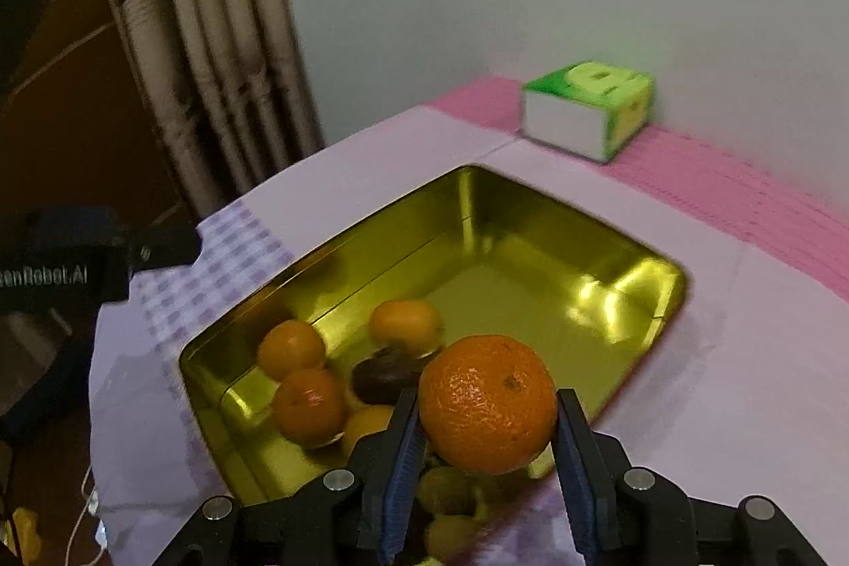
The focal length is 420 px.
The estimated distance from the gold metal tray seen at column 503, row 257 to the tissue box seen at column 585, row 107 is 17 cm.
The orange seen at column 488, row 397 has a width of 4 cm.
Looking through the camera, the tissue box is about 34 cm away.
The gold metal tray lies at roughly 29 cm from the camera.
